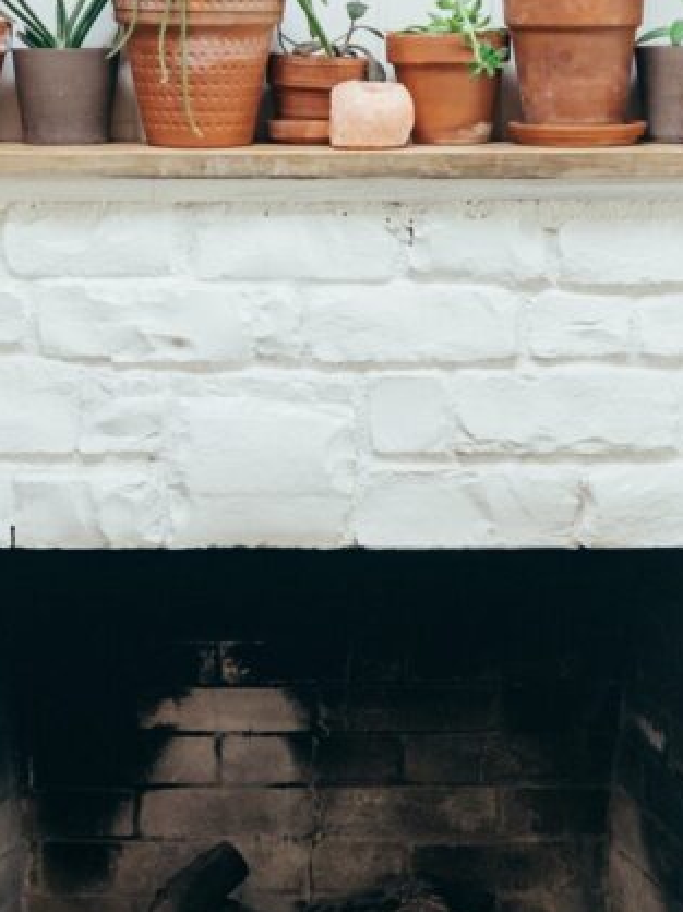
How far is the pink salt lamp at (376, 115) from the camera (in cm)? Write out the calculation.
Edge pixels: (329, 115), (415, 115)
Real size ≈ 8.5 cm
Apparent size = 415 − 329 = 86 px
Focal length ≈ 2590 px
Depth = focal length × real size ÷ apparent size = 2590 × 8.5 ÷ 86 = 256.0 cm
